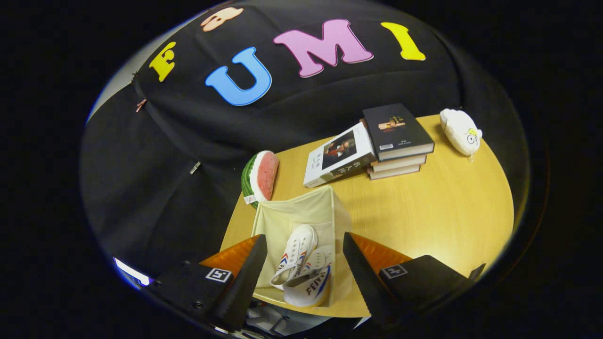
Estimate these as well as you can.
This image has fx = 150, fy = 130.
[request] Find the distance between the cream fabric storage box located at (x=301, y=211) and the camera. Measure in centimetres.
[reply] Roughly 38.1 centimetres from the viewpoint.
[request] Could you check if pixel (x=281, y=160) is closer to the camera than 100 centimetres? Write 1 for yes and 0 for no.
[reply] 1
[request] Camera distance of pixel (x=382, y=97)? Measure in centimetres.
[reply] I'd say 60.0 centimetres.
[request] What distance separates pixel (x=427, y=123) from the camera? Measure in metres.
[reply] Roughly 0.498 metres from the viewpoint.
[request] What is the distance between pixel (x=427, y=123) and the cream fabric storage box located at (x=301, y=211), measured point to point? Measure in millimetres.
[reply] Around 682 millimetres, point to point.
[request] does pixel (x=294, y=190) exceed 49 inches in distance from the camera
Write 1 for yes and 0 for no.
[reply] 0
